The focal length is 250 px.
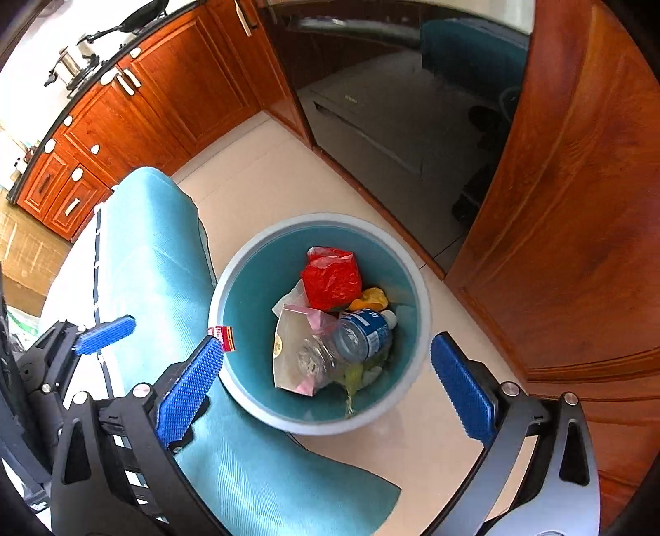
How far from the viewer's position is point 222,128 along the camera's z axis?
101.1 centimetres

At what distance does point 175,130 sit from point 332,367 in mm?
1163

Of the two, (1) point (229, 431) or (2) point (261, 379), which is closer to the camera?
(1) point (229, 431)

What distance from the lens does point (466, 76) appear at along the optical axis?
165mm

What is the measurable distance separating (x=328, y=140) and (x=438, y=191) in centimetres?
42.6

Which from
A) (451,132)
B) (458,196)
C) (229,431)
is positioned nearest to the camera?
(229,431)

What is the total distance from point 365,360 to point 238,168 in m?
0.983

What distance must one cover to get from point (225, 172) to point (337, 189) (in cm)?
54.5

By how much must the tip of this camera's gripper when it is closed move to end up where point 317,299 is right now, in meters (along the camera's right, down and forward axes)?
(-0.015, 0.010, 0.225)

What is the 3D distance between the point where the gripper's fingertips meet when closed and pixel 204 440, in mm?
163

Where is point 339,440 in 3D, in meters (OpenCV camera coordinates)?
(0.029, 0.430, 0.525)

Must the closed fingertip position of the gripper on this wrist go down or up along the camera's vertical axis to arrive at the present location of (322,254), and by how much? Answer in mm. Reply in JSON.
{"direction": "up", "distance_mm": 52}

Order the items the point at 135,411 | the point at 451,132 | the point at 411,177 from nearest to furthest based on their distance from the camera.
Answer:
the point at 135,411
the point at 451,132
the point at 411,177

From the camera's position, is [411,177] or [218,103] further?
[218,103]

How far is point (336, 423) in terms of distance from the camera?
0.198m

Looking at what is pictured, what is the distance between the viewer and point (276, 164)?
0.941 meters

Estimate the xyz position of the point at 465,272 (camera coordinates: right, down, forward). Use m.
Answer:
(0.259, 0.012, 0.431)

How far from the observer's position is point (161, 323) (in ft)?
0.730

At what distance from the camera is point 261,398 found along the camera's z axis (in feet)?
0.780

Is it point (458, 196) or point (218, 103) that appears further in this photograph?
point (218, 103)

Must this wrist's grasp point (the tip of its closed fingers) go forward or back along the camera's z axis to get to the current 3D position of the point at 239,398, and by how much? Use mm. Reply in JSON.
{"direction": "forward", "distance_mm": 91}

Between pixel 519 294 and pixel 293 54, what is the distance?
640 millimetres

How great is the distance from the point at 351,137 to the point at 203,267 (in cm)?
40.9

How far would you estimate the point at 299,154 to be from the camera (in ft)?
3.059

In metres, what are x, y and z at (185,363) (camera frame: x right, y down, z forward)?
(-0.054, 0.037, 0.081)

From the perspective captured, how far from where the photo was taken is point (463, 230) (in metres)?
0.368

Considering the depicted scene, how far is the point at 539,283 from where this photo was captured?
0.247m
